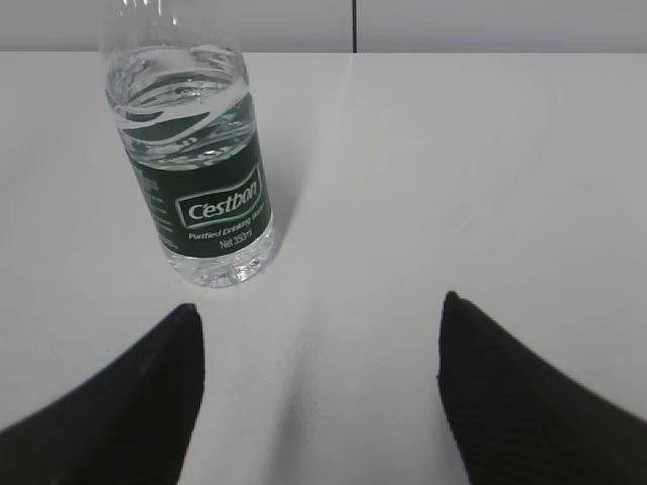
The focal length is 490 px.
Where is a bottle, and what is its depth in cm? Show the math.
Position in the image: (193, 168)
Edge pixels: (125, 152), (256, 126)
Size in pixels = sqrt((256 - 125)**2 + (152 - 126)**2) = 134 px
Physical size ~ 5.8 cm
Depth = focal length * physical size / size in pixels = 490 * 5.8 / 134 = 21.2 cm
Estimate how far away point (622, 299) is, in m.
0.244
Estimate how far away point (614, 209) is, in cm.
29.1
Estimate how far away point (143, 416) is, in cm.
8.3
